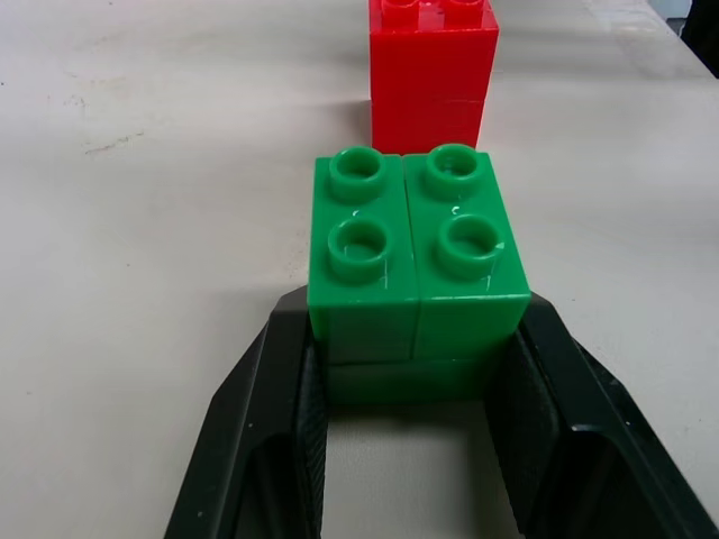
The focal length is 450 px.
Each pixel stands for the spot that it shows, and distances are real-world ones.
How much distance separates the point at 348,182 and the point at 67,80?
0.15 meters

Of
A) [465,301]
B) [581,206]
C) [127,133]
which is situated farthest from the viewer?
[127,133]

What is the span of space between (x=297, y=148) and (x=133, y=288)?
64 millimetres

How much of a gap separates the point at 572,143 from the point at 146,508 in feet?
0.47

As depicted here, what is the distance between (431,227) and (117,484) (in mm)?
75

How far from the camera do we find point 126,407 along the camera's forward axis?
0.09m

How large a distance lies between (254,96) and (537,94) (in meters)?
0.10

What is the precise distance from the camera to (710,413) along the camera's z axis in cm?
8.6

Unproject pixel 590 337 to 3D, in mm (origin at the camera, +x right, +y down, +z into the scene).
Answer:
(49, 14, 93)

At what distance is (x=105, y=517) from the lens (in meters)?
0.08

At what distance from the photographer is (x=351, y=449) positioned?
0.267 ft

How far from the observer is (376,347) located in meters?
0.08

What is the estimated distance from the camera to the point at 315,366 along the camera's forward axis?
7.6 cm

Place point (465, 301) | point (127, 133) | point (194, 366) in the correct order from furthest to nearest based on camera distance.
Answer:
point (127, 133) → point (194, 366) → point (465, 301)

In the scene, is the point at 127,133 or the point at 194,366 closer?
the point at 194,366

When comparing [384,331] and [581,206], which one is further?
[581,206]

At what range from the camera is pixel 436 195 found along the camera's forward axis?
0.265ft

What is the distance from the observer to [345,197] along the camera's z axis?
0.08 m

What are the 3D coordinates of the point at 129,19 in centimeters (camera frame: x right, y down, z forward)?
(-10.2, -11.3, 19.5)

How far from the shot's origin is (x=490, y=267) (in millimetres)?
68

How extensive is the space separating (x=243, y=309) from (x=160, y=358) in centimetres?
2.1

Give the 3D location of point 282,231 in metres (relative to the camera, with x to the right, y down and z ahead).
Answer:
(-0.020, -0.011, 0.119)
